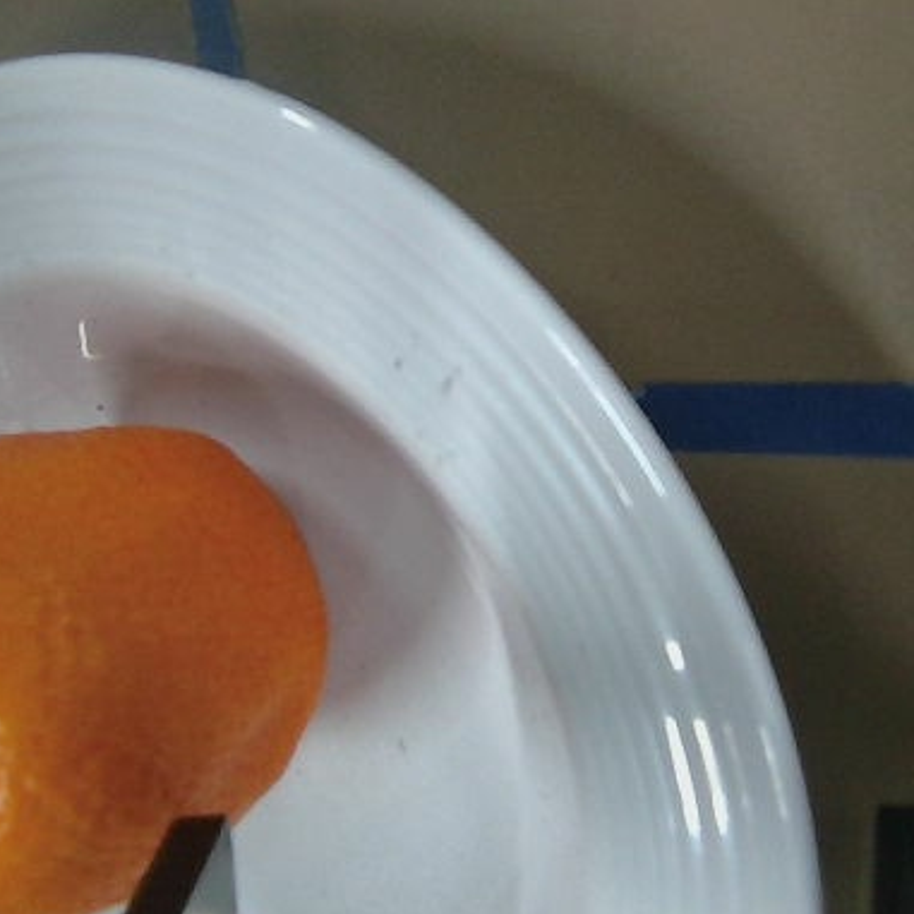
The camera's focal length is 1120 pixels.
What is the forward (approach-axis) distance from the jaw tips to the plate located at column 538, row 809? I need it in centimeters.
0.8 cm
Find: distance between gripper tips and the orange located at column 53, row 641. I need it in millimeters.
74 mm
